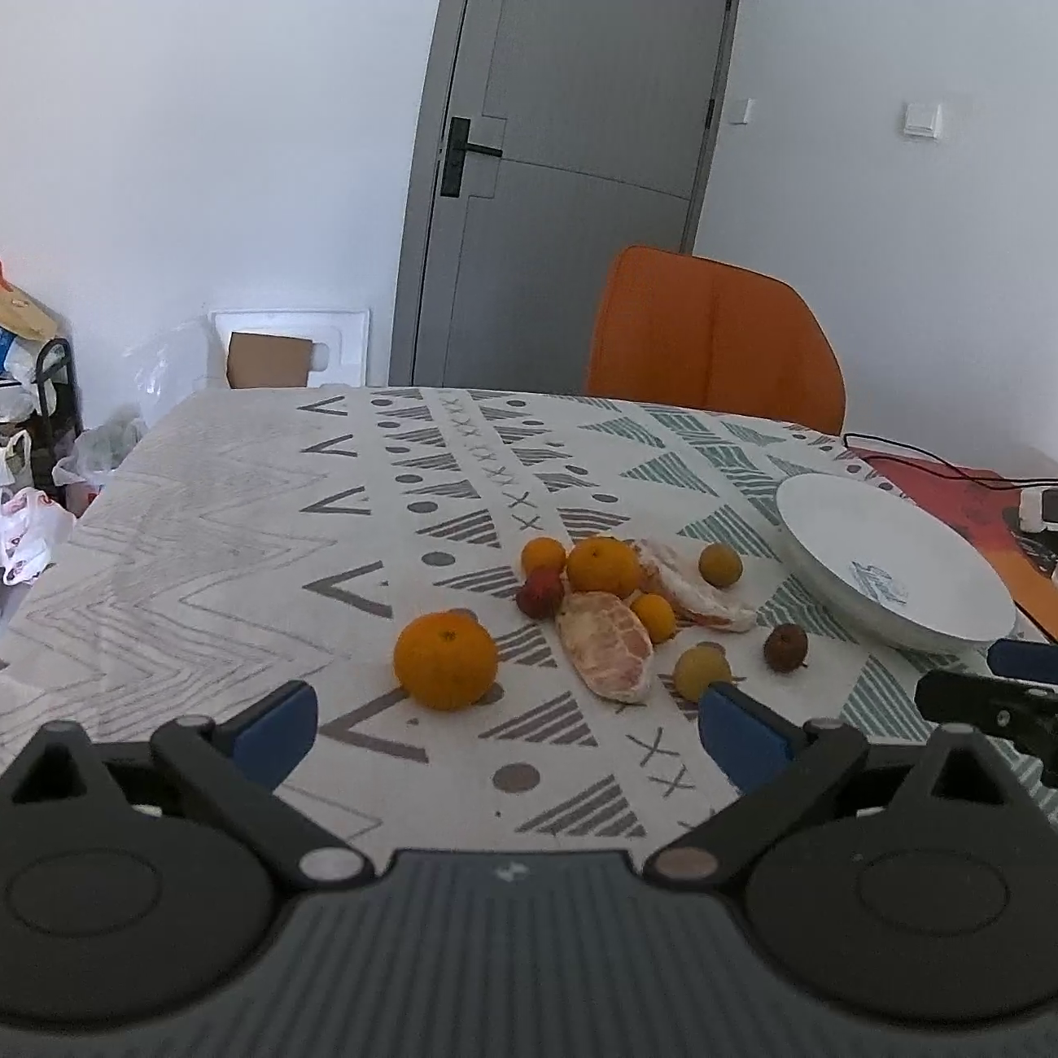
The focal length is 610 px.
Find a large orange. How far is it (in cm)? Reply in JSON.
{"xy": [445, 660], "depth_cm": 23.8}
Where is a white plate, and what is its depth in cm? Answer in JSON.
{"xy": [893, 564], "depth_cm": 41.0}
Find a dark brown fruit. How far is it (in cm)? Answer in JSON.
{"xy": [785, 648], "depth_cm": 29.5}
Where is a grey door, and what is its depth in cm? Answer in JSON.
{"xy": [574, 188], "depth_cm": 154.6}
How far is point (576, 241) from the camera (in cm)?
163.7
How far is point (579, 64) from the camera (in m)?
1.324
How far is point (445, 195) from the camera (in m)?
1.481
